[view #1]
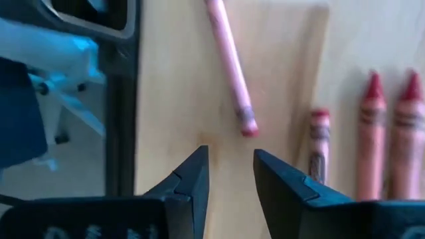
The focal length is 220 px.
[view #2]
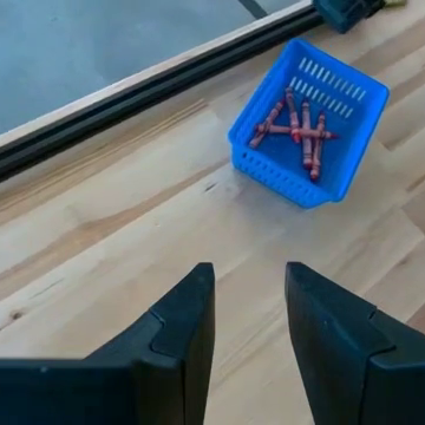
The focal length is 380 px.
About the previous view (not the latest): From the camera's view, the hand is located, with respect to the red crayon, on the left.
